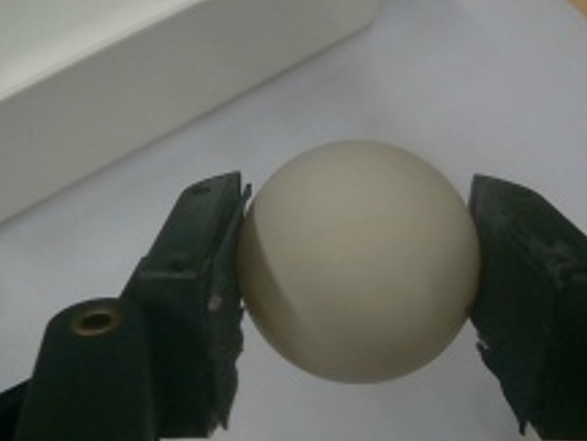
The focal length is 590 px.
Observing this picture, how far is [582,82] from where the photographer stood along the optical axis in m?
0.34

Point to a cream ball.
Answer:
(355, 261)

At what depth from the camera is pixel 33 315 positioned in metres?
0.28

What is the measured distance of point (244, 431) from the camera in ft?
0.88

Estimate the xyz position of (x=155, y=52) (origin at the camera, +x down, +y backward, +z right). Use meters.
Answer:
(-0.071, -0.247, -0.059)

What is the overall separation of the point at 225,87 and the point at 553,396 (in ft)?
0.85

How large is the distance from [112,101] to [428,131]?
0.17 m

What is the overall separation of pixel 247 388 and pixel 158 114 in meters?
0.14

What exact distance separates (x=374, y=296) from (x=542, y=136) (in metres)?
0.28

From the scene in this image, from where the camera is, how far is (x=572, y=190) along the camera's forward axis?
31.6 centimetres

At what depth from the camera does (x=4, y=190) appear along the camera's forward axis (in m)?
0.27

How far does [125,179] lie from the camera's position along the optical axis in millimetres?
309

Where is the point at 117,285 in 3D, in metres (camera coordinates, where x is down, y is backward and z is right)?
(0.032, -0.290, -0.086)

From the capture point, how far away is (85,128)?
26.4 cm

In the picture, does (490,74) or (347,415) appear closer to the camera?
(347,415)

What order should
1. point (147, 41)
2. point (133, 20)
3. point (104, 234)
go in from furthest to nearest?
1. point (133, 20)
2. point (104, 234)
3. point (147, 41)

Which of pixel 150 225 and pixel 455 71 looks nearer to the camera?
pixel 150 225

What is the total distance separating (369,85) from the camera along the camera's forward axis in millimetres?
335
